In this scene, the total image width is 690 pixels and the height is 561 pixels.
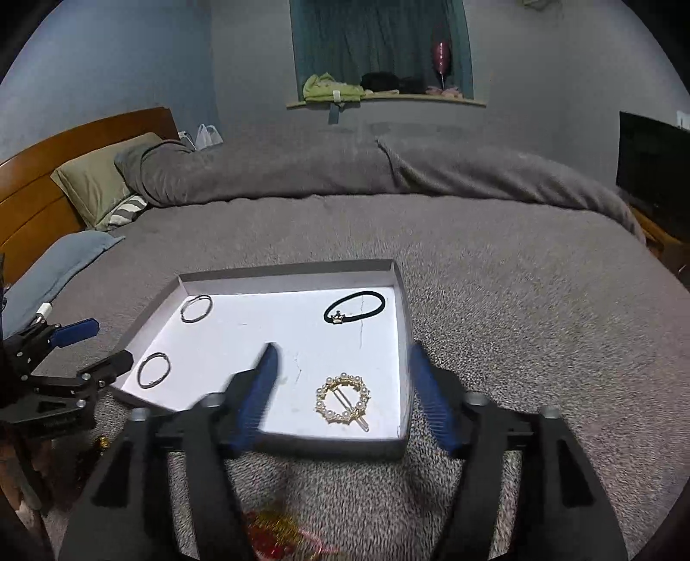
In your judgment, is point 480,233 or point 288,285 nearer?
point 288,285

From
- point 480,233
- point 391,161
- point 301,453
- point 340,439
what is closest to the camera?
point 340,439

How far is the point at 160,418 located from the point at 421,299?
25.4 cm

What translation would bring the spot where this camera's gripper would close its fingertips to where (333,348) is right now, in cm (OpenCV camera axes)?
(-0.9, 2.1, 9.9)

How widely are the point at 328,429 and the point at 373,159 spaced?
23.08 inches

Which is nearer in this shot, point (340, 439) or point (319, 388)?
point (340, 439)

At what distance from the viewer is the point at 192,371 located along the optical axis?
22.0cm

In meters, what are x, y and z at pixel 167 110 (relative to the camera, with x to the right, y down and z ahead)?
(-1.159, -1.148, 1.192)

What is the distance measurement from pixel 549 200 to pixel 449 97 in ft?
5.656

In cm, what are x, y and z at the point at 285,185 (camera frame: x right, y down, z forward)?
(-14.5, -25.2, 64.2)

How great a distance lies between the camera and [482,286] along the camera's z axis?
0.905 ft

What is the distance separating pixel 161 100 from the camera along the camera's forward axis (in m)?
1.163

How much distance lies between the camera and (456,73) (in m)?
1.579

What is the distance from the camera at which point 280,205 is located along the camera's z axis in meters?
0.592

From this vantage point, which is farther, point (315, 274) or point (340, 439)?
point (315, 274)

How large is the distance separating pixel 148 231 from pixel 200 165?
14.25 inches

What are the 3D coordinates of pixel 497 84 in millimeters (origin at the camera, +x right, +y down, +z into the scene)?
(1229, -1571, 1384)

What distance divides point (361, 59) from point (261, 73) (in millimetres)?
990

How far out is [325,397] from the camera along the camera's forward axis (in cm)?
18.7

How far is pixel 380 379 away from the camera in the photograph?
7.65 inches

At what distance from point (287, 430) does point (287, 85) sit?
2321mm

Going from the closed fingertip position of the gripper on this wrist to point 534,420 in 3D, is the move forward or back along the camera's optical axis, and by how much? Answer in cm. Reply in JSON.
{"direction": "back", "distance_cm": 7.0}

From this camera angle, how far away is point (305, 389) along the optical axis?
196 millimetres

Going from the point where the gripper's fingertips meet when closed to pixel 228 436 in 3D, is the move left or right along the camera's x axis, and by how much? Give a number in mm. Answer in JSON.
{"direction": "left", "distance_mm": 34}

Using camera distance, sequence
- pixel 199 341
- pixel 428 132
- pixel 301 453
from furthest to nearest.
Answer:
pixel 428 132
pixel 199 341
pixel 301 453

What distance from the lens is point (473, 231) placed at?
39.1cm

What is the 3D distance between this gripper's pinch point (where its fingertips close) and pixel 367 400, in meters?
0.073
